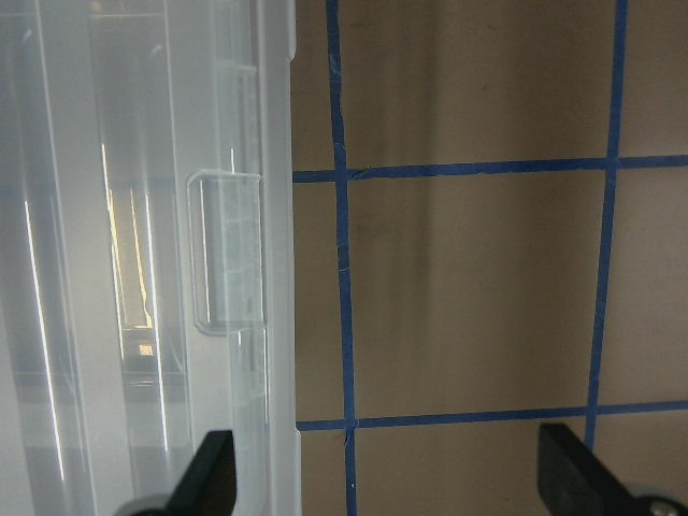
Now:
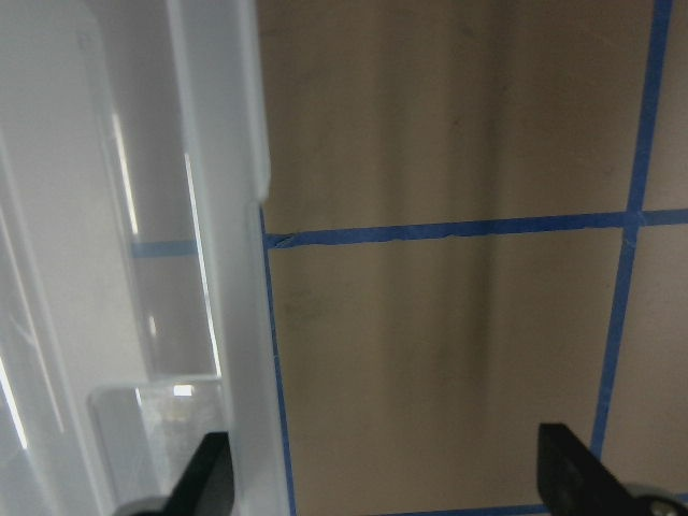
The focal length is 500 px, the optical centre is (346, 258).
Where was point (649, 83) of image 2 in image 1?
[616, 64]
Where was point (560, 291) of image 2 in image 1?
[562, 219]
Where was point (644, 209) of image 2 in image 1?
[619, 155]
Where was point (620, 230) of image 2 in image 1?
[603, 171]
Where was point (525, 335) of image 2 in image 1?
[536, 255]
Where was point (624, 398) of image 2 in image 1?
[615, 311]
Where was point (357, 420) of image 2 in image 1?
[407, 326]
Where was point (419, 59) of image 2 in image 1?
[459, 44]
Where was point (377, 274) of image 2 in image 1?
[426, 202]
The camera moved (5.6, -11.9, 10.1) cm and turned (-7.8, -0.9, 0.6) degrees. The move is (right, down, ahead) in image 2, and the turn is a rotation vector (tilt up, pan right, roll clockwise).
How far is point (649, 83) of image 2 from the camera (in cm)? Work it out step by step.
In image 1: (616, 64)
Lens distortion: small
Without the rotation = (616, 64) rotated by (7.8, 0.9, -0.6) degrees = (642, -25)
Parallax in y = -25 - 83 = -108 px
Pixels from centre = -25 - 258 = -283 px
Depth = (focal length * move down - pixels from centre * move ahead) / parallax = (500 * (-11.9) - (-283) * 10.1) / (-108) = (-5950 - (-2858.3)) / (-108) = -3091.7 / (-108) = 28.6 cm
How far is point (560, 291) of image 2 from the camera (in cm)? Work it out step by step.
In image 1: (562, 219)
Lens distortion: small
Without the rotation = (562, 219) rotated by (7.8, 0.9, -0.6) degrees = (575, 146)
Parallax in y = 146 - 291 = -145 px
Pixels from centre = 146 - 258 = -112 px
Depth = (focal length * move down - pixels from centre * move ahead) / parallax = (500 * (-11.9) - (-112) * 10.1) / (-145) = (-5950 - (-1131.2)) / (-145) = -4818.8 / (-145) = 33.2 cm
